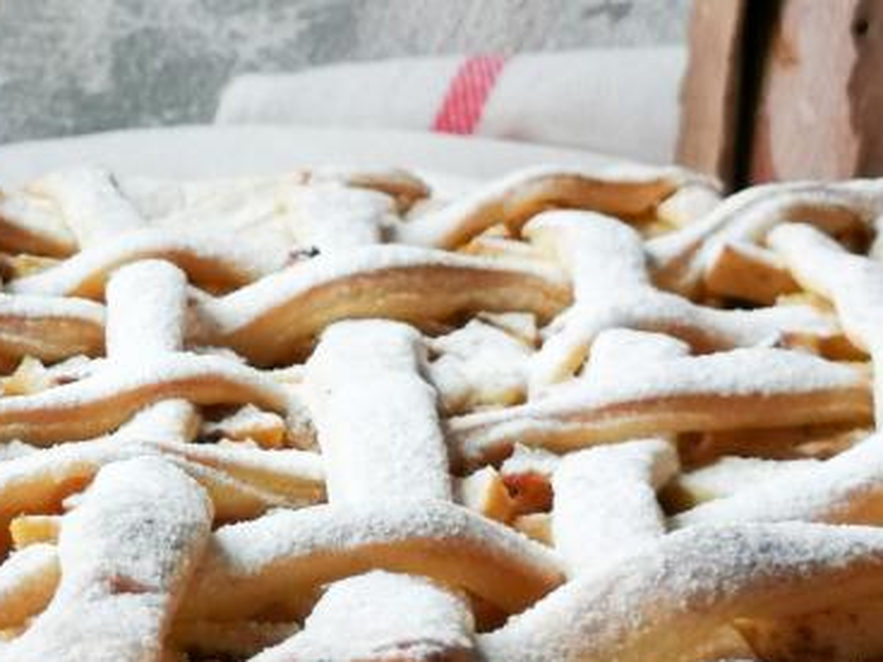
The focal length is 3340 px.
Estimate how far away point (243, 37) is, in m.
0.750
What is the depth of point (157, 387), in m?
0.422
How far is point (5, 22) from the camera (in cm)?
74.6
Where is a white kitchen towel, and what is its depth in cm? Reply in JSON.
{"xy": [483, 99], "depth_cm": 69.1}
